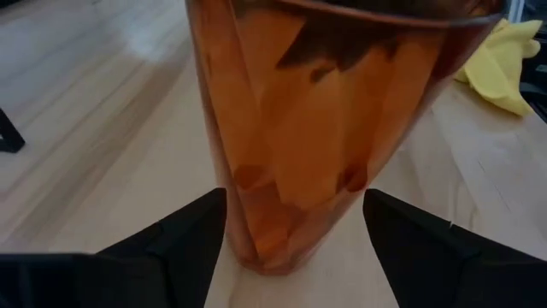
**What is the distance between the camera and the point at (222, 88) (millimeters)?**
That's 71 millimeters.

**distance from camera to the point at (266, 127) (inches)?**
Depth: 3.0 inches.

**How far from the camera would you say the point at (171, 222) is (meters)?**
It's roughly 0.075 meters from the lens.

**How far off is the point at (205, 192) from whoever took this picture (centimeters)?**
Maybe 20.9 centimeters.

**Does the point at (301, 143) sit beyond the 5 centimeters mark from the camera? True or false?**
True.

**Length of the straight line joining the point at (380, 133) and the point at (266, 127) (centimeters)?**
I'd say 3.2 centimeters.

